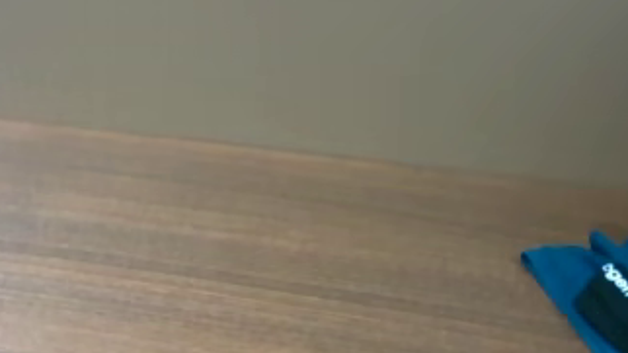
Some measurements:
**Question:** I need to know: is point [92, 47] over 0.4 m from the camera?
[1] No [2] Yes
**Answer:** 2

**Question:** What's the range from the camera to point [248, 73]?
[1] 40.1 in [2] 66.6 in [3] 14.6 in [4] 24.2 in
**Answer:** 4

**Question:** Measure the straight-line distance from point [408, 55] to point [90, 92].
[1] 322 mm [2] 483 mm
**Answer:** 1

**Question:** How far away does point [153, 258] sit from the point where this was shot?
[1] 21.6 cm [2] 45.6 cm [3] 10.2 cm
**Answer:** 2

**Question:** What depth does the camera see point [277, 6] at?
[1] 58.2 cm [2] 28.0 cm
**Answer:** 1

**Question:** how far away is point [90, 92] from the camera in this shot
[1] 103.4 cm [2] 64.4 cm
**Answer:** 2

